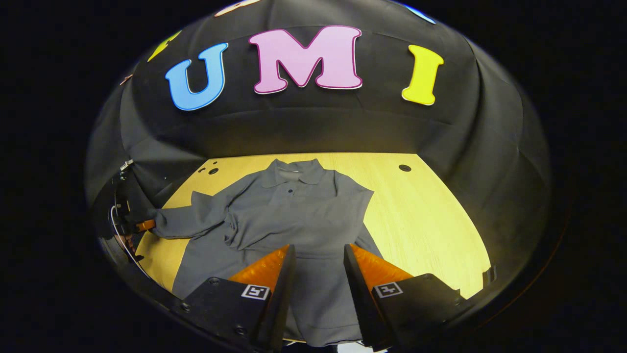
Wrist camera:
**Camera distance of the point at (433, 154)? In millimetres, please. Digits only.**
645

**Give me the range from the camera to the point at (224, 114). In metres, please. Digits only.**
0.504

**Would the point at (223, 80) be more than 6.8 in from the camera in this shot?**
yep

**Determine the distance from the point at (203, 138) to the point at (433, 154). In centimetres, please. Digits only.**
116.9

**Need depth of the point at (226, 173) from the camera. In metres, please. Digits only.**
0.628

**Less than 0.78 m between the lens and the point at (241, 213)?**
yep

